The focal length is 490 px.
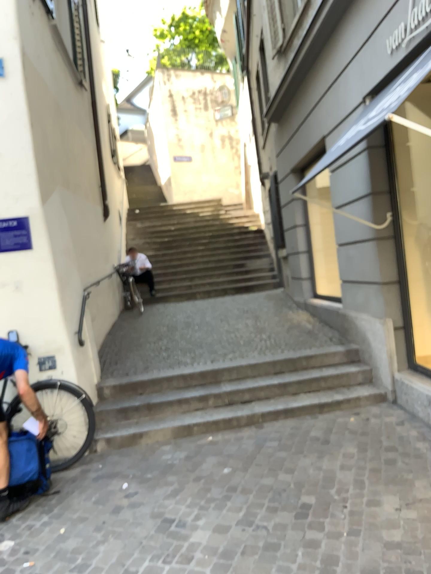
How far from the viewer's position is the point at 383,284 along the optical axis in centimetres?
451

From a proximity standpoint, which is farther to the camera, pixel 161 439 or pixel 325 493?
pixel 161 439

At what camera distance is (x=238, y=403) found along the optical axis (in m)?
4.55

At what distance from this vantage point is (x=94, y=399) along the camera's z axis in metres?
4.57

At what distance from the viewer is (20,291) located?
13.2 ft

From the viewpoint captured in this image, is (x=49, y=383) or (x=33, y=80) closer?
(x=49, y=383)

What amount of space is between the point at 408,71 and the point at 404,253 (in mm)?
1668

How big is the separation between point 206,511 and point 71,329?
2.12m

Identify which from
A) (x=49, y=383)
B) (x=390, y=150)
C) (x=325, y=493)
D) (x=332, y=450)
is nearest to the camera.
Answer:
(x=325, y=493)

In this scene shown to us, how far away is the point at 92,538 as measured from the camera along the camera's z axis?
2.83 metres

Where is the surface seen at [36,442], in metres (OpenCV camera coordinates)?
(-1.26, 1.09, 3.40)

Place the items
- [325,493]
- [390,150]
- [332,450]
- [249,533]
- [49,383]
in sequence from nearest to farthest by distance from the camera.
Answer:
[249,533] < [325,493] < [332,450] < [49,383] < [390,150]

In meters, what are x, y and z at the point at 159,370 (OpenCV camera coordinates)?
(-0.57, 0.85, 4.87)

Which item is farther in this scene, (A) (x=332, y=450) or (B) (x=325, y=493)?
(A) (x=332, y=450)

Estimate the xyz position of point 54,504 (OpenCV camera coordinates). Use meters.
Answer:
(-1.09, 1.47, 3.27)

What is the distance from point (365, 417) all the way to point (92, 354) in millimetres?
2600

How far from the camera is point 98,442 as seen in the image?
4113 millimetres

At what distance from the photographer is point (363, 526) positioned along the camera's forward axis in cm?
260

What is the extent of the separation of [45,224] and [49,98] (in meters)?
1.52

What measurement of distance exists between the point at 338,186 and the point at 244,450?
252 cm

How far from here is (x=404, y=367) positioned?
4.29m

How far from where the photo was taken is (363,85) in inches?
160

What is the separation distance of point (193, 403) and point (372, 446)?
5.50 feet
